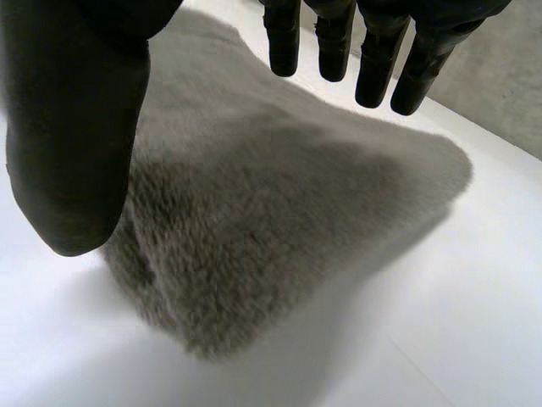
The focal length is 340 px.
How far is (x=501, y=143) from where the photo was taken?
20.83 inches

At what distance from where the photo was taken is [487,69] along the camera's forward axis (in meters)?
0.54

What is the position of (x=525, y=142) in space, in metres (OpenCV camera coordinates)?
(0.411, -0.094, 0.527)

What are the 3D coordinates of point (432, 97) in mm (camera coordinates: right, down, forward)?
(301, -188, 607)

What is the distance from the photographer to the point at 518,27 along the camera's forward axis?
1.650 ft

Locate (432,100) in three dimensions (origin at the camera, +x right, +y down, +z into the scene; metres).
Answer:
(0.300, -0.183, 0.605)

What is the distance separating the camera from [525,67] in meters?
0.51

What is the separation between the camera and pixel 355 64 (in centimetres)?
62.7

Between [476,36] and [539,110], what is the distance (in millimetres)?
155

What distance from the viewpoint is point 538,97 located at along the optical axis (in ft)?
1.66

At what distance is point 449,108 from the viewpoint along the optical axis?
58.9cm

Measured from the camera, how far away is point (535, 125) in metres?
0.52

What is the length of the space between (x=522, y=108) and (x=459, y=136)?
12.4 centimetres

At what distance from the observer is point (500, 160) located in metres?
0.47
